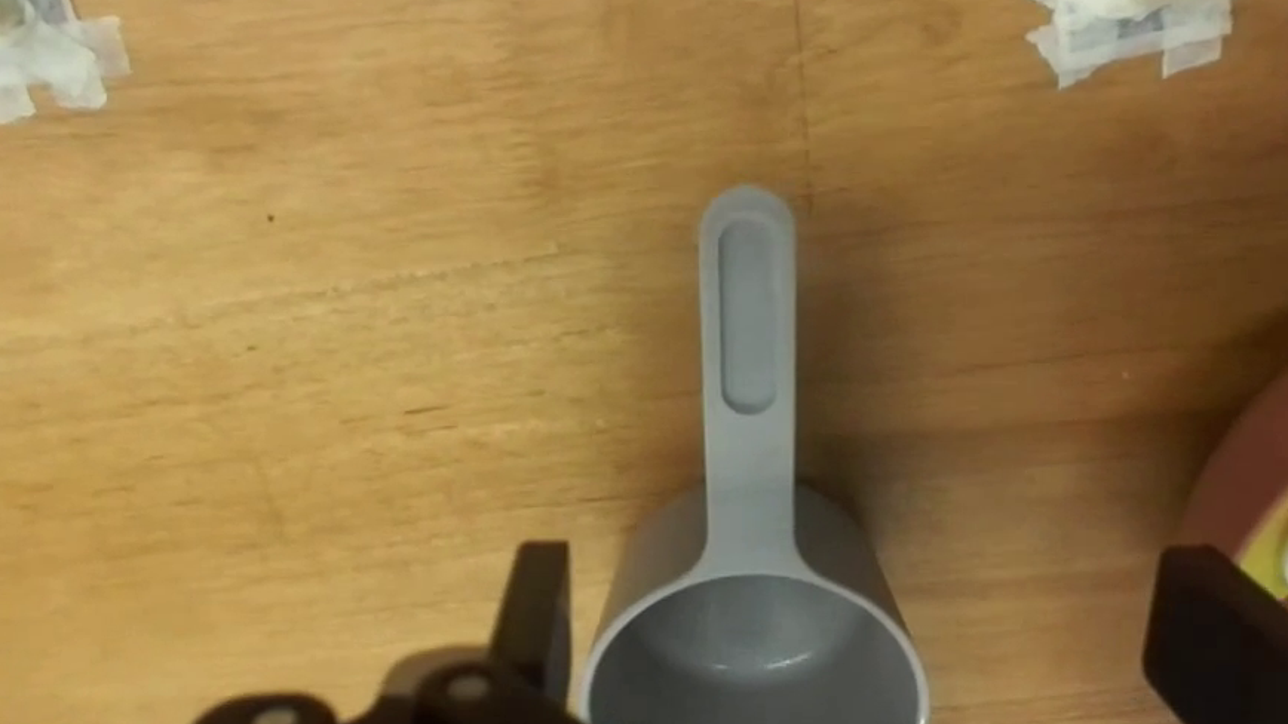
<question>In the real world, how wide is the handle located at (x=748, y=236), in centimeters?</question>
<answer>1.9 centimeters</answer>
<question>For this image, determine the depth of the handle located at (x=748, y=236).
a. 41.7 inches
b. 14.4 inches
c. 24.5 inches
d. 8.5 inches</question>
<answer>d. 8.5 inches</answer>
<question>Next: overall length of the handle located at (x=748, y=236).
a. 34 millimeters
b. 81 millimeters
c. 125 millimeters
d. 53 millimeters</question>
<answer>b. 81 millimeters</answer>
